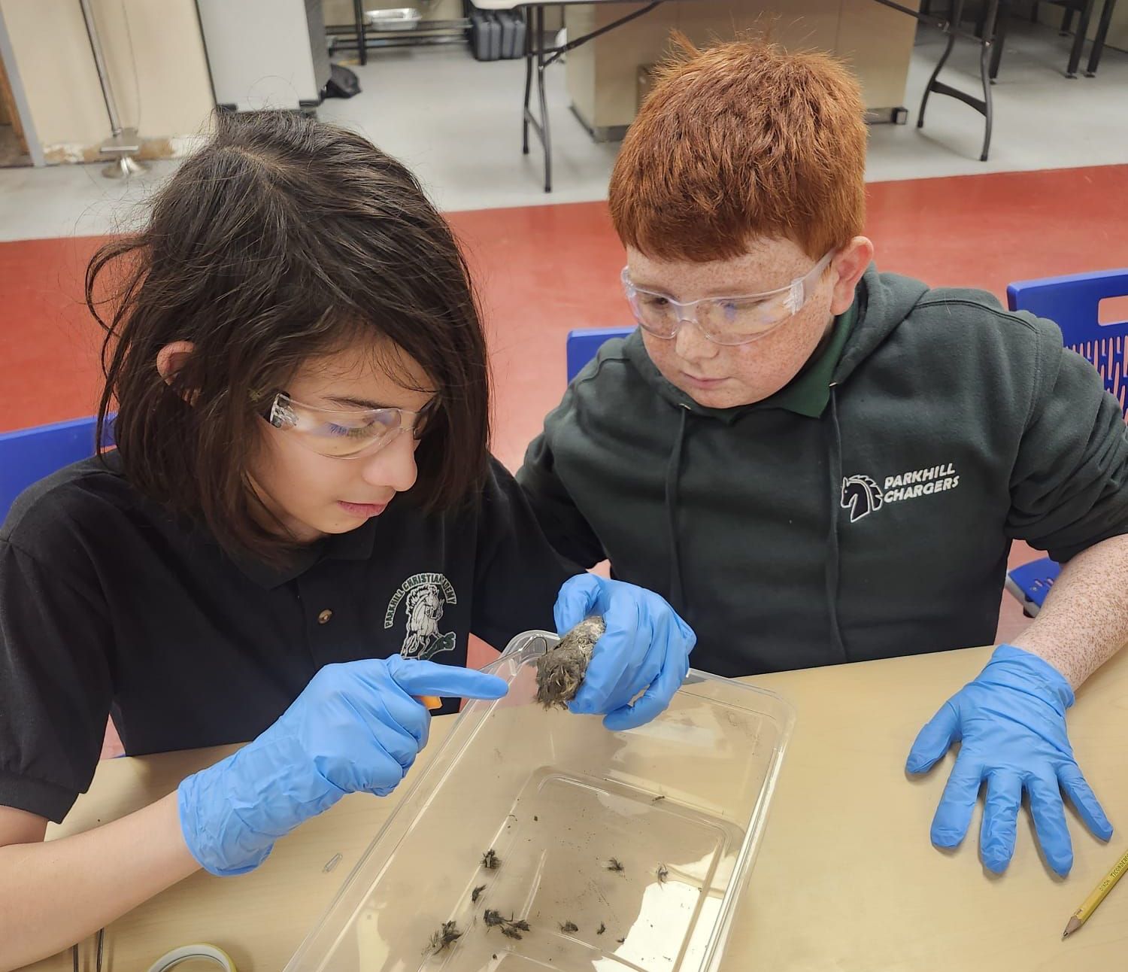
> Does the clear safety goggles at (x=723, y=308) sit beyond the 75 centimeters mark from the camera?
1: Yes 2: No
1: Yes
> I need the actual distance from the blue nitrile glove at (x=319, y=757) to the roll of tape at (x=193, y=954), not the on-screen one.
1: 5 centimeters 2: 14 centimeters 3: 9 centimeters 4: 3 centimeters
2: 14 centimeters
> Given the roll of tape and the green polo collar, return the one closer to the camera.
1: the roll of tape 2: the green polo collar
1: the roll of tape
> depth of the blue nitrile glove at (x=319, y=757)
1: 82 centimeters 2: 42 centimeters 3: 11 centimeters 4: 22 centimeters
1: 82 centimeters
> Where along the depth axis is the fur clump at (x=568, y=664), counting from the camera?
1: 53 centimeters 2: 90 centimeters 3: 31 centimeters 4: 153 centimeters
2: 90 centimeters
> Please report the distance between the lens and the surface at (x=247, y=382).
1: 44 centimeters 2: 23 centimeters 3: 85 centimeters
3: 85 centimeters
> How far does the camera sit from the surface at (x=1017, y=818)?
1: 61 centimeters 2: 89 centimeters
2: 89 centimeters
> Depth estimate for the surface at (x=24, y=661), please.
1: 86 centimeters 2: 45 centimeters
1: 86 centimeters
